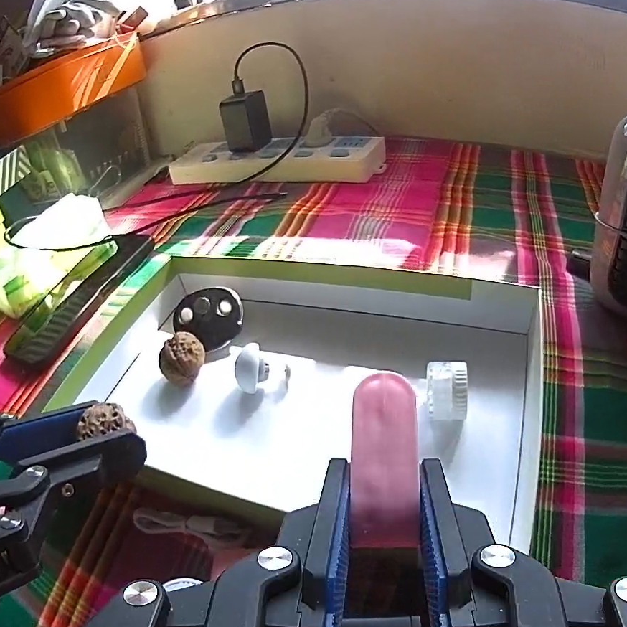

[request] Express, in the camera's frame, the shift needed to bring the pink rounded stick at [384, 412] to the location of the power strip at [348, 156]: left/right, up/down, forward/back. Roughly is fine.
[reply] 3 centimeters left, 21 centimeters up and 28 centimeters forward.
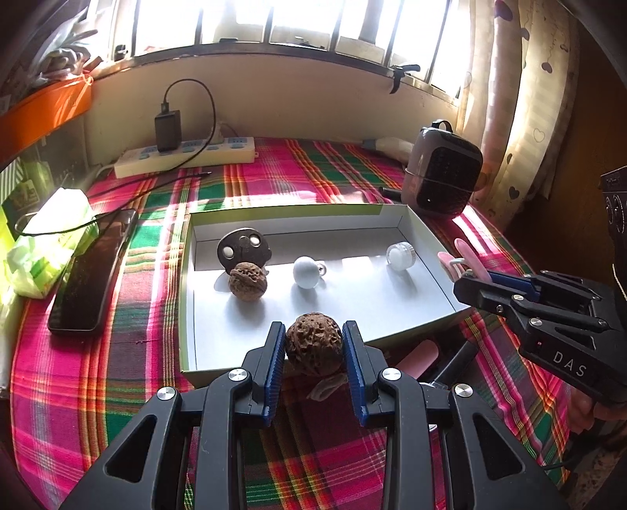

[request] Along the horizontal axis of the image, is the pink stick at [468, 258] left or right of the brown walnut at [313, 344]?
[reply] Right.
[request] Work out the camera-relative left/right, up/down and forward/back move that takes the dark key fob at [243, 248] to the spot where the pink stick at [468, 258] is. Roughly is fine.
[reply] 16 centimeters right, 1 centimeter down and 6 centimeters back.
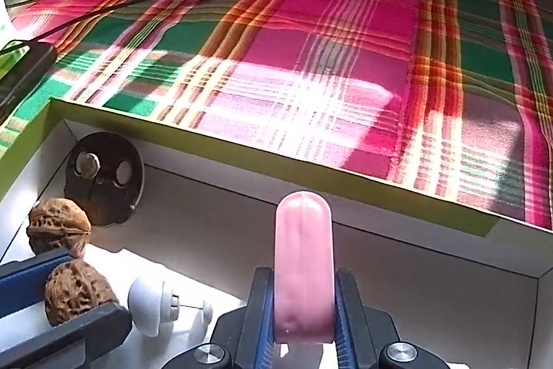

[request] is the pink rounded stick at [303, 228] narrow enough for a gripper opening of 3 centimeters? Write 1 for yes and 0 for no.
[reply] 1
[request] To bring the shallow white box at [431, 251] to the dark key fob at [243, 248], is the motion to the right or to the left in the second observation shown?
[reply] Left.
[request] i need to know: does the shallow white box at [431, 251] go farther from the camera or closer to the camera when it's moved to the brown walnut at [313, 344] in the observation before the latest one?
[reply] Closer.
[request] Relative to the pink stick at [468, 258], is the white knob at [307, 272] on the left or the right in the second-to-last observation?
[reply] Left.
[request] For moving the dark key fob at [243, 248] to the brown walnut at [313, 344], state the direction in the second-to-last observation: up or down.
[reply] Down.
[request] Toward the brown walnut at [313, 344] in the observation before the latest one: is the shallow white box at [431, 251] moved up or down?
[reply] Down.
